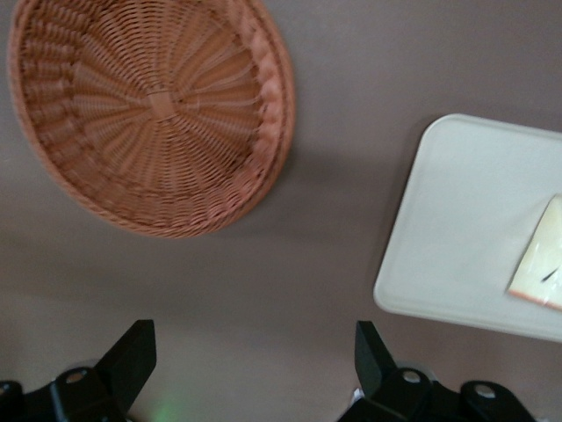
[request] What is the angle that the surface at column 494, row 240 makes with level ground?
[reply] 0°
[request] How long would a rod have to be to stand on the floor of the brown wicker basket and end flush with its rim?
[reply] 4 centimeters
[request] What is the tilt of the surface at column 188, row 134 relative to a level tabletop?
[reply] 1°
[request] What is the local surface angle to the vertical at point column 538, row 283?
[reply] 90°
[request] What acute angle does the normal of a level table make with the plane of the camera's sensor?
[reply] 70°
